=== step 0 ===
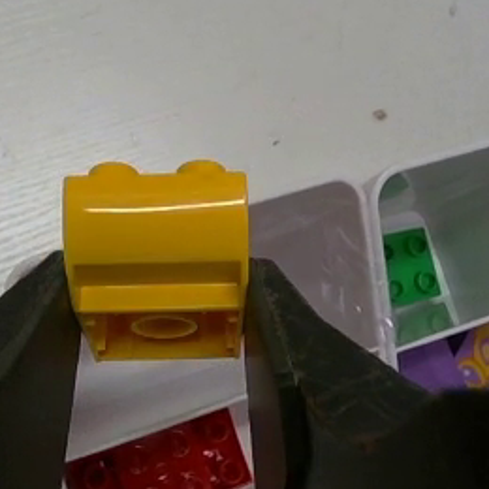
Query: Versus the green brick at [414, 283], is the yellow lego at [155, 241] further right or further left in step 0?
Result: left
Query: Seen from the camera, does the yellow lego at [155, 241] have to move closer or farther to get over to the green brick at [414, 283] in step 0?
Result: farther
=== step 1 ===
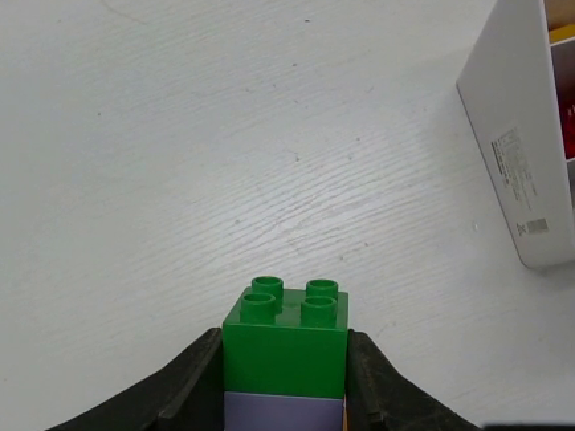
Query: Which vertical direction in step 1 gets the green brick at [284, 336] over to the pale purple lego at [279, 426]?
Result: down
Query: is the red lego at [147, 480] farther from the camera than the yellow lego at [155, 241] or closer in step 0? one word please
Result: farther
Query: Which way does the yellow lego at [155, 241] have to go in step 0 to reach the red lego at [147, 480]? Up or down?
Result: down
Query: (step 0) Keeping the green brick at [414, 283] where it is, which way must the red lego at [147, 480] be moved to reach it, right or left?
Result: right
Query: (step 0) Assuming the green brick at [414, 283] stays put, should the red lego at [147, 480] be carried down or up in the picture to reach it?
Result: up
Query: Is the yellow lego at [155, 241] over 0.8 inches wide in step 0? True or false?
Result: true
